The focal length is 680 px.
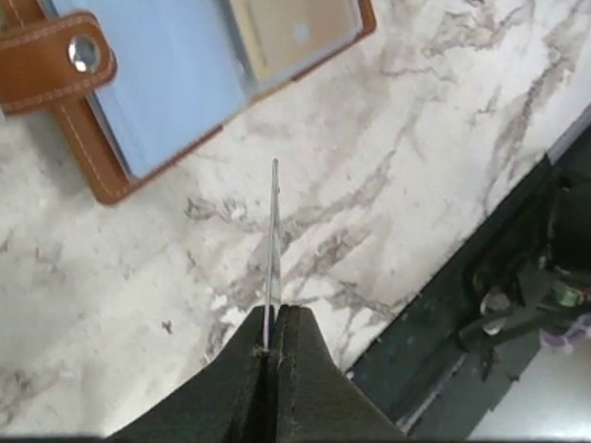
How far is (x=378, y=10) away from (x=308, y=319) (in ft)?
0.705

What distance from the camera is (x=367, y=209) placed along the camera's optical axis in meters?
0.330

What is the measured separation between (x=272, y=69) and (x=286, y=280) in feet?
0.311

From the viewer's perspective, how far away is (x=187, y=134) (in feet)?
0.767

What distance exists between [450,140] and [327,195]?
0.093 metres

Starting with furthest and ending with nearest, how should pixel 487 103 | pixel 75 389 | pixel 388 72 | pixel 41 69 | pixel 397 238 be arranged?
pixel 487 103
pixel 397 238
pixel 388 72
pixel 75 389
pixel 41 69

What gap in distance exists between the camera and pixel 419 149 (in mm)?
349

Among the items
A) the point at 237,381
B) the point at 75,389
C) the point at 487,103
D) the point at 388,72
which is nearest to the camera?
the point at 237,381

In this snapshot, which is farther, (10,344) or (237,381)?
(10,344)

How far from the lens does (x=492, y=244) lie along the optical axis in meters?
0.402

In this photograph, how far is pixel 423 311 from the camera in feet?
1.239

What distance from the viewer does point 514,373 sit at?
0.451m

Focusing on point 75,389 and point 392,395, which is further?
point 392,395

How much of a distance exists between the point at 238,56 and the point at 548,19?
0.244 m

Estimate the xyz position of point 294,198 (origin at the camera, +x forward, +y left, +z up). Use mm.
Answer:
(298, 0, 10)

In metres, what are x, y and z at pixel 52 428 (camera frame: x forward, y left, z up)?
(0.241, 0.087, -0.074)

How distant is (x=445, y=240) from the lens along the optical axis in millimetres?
379

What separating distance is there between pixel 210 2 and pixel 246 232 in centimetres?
9.4

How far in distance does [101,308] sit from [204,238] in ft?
0.160

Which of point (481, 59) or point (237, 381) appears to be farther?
point (481, 59)

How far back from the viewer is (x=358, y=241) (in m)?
0.331

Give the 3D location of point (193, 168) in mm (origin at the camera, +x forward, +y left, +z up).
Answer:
(261, 39, 20)

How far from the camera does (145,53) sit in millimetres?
219
